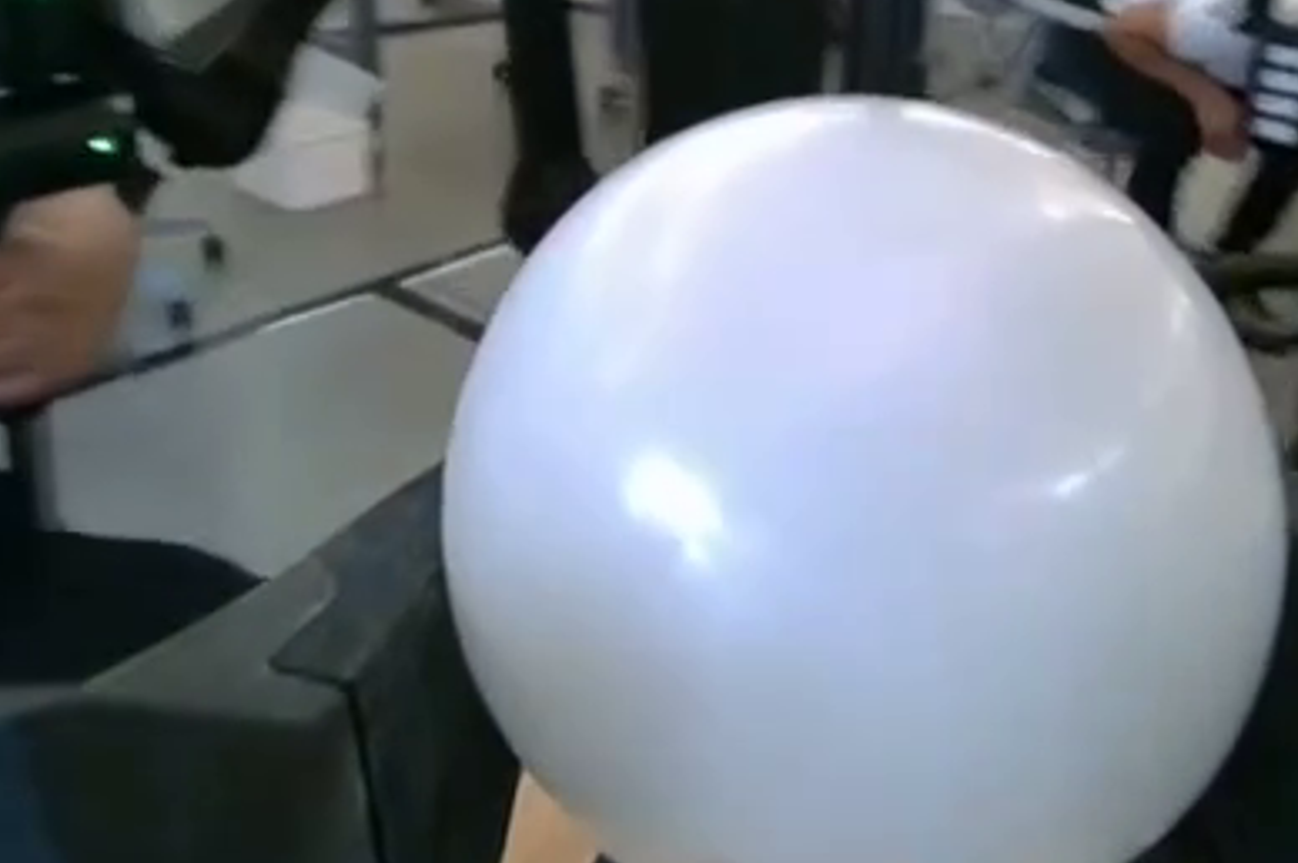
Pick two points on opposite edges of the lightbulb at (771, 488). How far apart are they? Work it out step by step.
Real size ≈ 6.0 cm
Edges: (446, 488), (1282, 488)
Size in pixels = 1282 - 446 = 836 px
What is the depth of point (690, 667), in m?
0.066
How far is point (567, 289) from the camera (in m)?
0.077
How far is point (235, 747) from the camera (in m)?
0.056
